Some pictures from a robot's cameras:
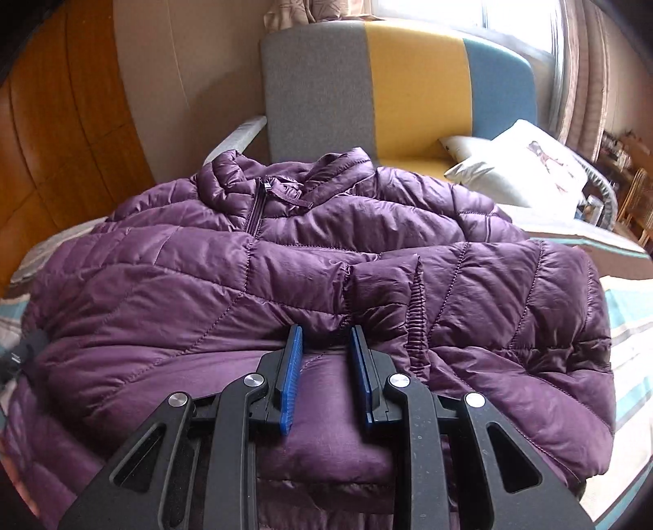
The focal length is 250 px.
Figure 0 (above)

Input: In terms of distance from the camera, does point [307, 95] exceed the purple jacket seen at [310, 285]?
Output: yes
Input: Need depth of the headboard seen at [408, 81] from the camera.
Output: approximately 635 millimeters
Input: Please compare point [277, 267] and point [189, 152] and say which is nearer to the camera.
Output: point [277, 267]
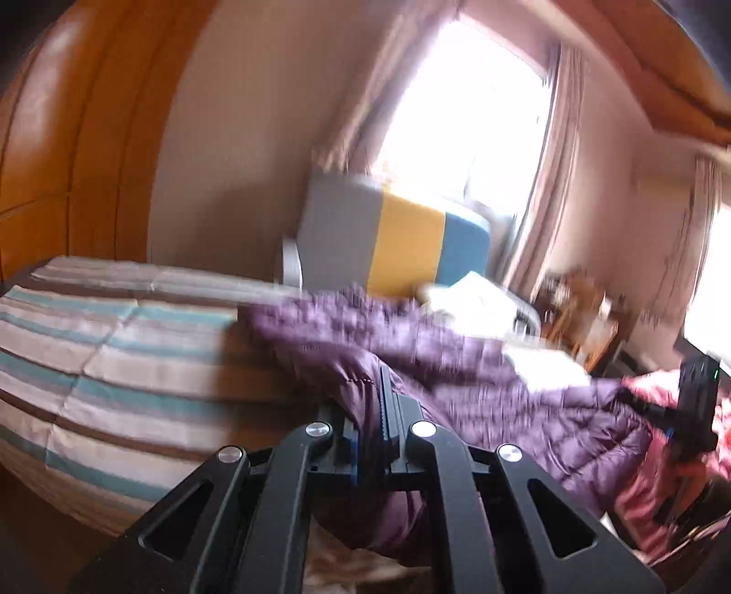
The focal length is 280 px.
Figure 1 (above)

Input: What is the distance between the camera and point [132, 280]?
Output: approximately 468 millimeters
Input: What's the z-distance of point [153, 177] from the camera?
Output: approximately 1145 millimeters
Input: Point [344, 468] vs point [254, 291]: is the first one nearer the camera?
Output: yes
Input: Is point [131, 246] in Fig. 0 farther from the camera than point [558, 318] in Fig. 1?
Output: no
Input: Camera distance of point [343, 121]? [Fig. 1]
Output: approximately 1172 millimeters
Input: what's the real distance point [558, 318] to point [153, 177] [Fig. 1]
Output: approximately 2639 millimeters
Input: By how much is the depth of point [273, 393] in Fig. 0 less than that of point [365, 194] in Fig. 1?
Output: 1183 millimeters
